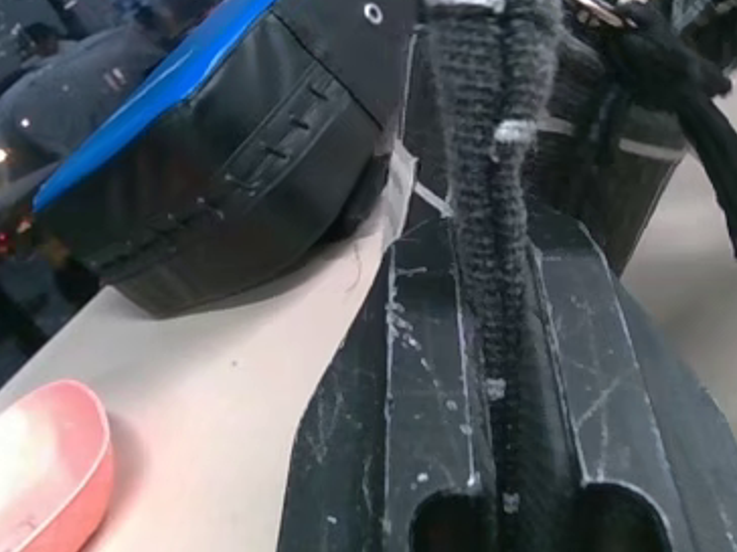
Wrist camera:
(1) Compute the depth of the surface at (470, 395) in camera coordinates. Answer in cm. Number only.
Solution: 6.3
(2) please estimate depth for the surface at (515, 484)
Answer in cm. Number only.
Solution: 6.8
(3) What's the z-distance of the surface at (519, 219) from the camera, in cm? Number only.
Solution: 7.1
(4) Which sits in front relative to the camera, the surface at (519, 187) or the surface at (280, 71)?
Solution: surface at (519, 187)
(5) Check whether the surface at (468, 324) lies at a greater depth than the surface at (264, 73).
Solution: Nope.
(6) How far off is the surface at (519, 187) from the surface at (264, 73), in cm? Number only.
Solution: 34.6
